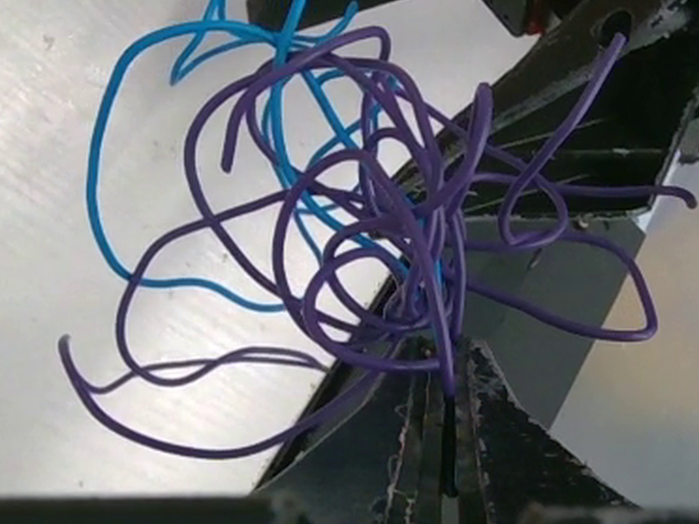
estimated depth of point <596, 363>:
18.7 in.
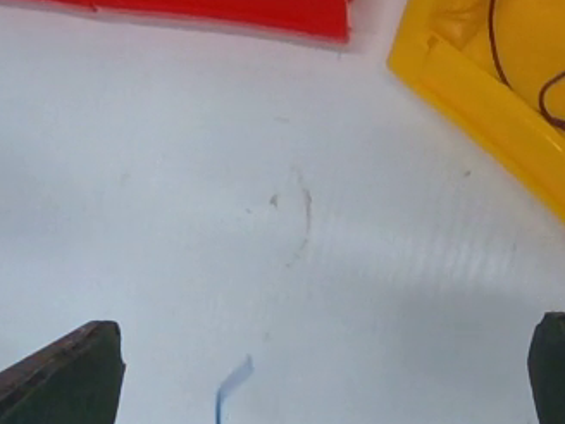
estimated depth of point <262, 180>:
13.3 in.
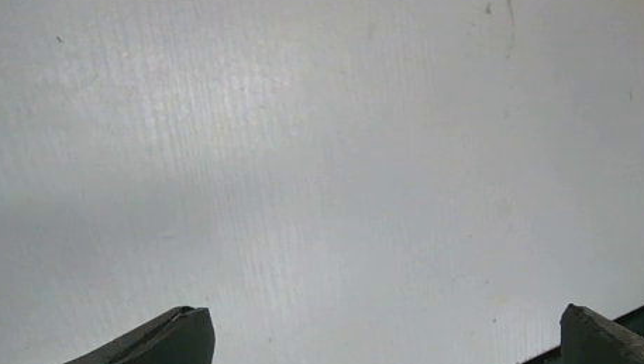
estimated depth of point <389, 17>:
12.6 in.
